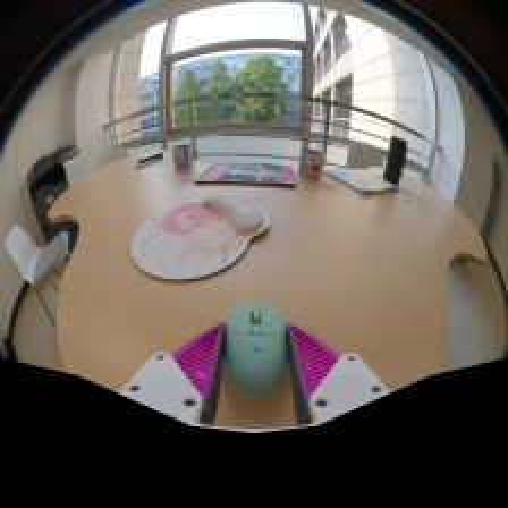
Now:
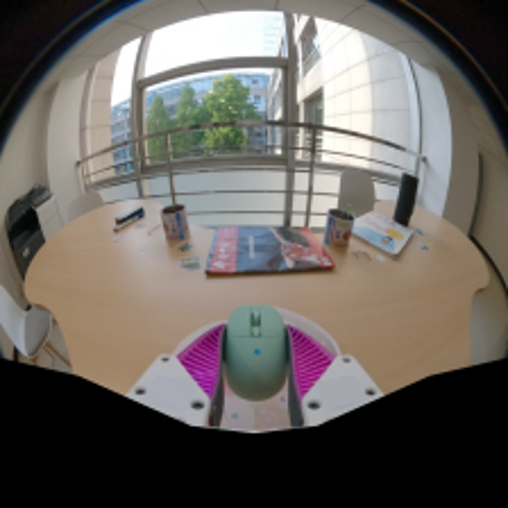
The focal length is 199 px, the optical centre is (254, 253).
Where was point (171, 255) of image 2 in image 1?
[176, 175]
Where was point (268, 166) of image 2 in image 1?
[286, 135]
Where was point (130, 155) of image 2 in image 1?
[157, 120]
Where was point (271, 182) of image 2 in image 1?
[287, 149]
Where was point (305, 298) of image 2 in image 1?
[261, 197]
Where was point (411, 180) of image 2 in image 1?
[400, 143]
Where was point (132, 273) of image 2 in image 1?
[144, 186]
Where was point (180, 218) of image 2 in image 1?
[186, 153]
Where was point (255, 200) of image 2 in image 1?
hidden
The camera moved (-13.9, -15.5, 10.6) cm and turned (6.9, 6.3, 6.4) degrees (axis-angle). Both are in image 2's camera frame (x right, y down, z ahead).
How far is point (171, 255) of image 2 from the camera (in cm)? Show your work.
In image 1: (176, 175)
Lens distortion: too large to triangulate
Depth ≈ 46.8 cm
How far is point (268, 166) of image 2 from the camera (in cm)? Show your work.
In image 1: (286, 135)
Lens distortion: too large to triangulate
Depth ≈ 170.2 cm
